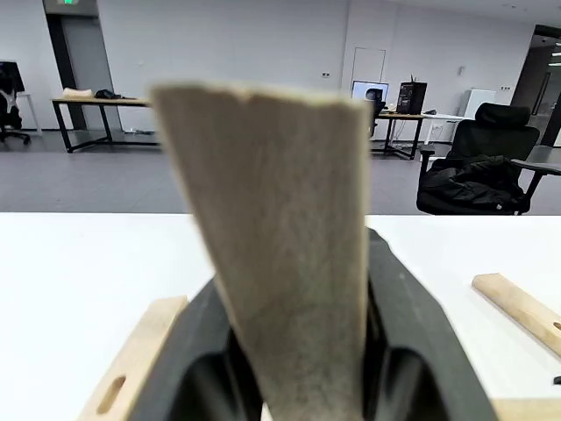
A string stretched from the spot at pixel column 197, row 124 to the spot at pixel column 308, row 403 would measure 0.064 metres.
The real-world distance between the spot at pixel column 223, row 189 and the spot at pixel column 514, row 379 is approximately 0.315 metres.
Along the camera's viewing axis, the spot at pixel column 223, row 189 is 0.044 metres out.
Taking the spot at pixel column 197, row 124 as the reference, the spot at pixel column 85, row 231 is farther away by 0.381 metres.
